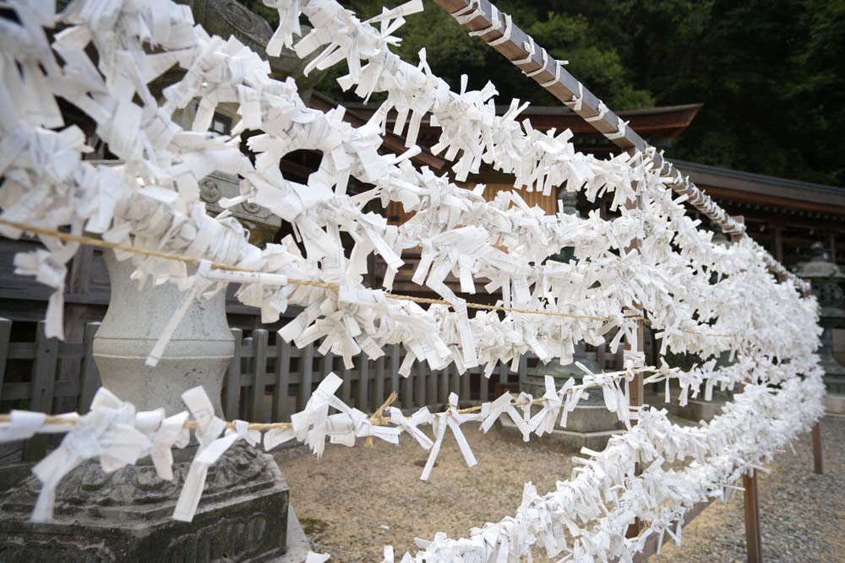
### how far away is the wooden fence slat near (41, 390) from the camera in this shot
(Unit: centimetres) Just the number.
252.2

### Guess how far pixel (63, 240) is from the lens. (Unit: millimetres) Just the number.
659

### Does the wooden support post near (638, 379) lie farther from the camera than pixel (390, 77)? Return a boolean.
true

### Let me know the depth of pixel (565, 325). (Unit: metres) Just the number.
1.302

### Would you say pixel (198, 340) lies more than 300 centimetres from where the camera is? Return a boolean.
false

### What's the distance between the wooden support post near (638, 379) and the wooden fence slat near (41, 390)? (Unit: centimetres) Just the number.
263.7

